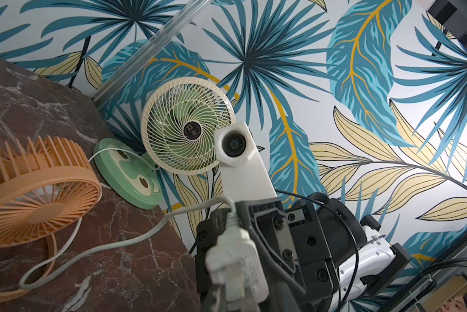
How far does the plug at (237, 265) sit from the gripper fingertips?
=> 11 mm
